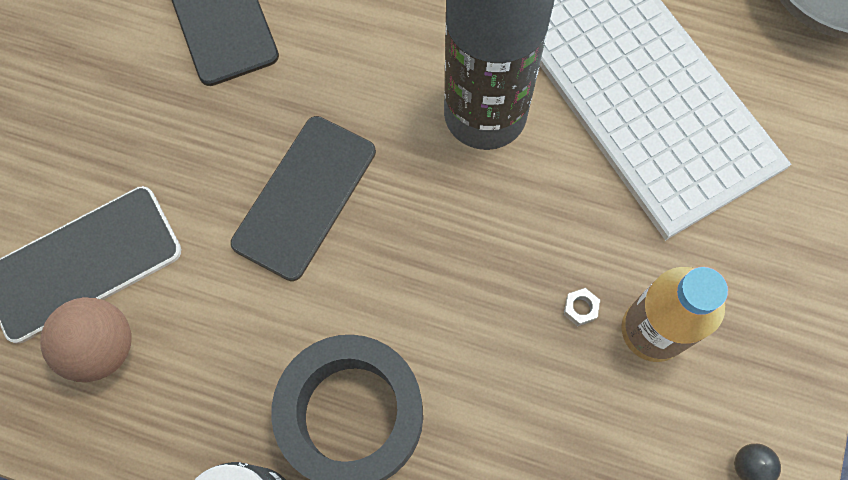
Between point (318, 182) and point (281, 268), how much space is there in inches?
3.27

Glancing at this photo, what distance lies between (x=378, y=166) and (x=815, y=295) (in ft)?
1.270

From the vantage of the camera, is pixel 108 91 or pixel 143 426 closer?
pixel 143 426

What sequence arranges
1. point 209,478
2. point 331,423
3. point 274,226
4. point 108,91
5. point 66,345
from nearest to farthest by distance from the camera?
1. point 209,478
2. point 66,345
3. point 331,423
4. point 274,226
5. point 108,91

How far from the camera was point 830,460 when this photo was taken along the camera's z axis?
0.635 m

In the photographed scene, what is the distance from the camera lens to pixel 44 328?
0.620 meters

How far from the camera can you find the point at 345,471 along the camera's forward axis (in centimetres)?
59.2

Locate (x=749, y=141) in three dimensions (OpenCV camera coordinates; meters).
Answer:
(0.283, -0.086, 0.702)

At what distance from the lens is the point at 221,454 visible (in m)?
0.643

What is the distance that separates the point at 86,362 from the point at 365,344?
21.1 cm

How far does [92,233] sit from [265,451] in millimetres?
241

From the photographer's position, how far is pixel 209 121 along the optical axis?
73.5cm

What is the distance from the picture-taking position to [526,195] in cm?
70.8

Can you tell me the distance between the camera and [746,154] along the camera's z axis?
70.2cm

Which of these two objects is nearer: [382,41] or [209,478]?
[209,478]

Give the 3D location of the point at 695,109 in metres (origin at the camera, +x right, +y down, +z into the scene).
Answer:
(0.241, -0.116, 0.716)

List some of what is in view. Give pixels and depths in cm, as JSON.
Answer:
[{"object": "bottle", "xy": [675, 313], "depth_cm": 56.2}]

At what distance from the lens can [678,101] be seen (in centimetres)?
71.5
